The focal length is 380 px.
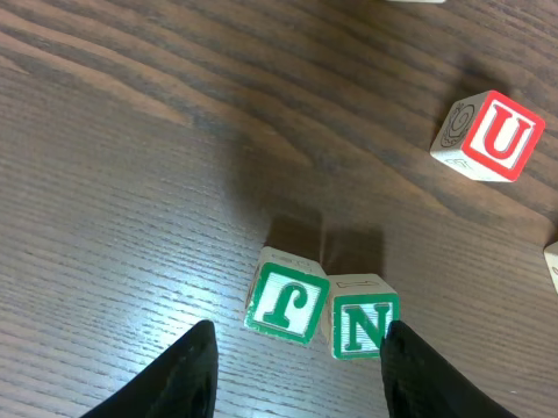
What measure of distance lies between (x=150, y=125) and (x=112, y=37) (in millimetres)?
42

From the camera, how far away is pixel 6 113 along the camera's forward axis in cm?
17.3

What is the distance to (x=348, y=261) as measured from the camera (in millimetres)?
189

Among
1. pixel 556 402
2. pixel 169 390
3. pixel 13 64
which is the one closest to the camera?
pixel 169 390

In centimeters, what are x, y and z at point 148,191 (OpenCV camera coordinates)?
(-6.1, -0.8, 18.0)

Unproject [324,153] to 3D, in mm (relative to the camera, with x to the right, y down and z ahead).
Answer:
(22, -27, 183)

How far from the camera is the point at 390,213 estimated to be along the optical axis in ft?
0.616

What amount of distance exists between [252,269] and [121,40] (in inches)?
4.80

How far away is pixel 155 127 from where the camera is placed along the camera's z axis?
17.7cm

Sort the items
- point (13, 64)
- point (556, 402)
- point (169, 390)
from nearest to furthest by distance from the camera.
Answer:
point (169, 390) → point (13, 64) → point (556, 402)

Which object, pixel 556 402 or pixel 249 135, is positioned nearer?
pixel 249 135

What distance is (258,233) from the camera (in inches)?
7.27

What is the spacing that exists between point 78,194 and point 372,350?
0.493 feet

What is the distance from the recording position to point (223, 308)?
0.187 m

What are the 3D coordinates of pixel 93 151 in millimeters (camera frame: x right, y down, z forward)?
(-85, -26, 177)

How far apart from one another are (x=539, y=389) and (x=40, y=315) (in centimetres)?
26.5

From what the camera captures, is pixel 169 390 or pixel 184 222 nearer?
pixel 169 390

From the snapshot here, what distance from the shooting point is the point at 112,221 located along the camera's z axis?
18.0 cm

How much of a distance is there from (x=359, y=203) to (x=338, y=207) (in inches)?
0.42

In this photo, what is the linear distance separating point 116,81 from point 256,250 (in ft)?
0.330

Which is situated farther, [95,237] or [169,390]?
[95,237]

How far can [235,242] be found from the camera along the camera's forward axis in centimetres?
18.4

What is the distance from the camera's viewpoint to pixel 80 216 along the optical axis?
0.179 metres
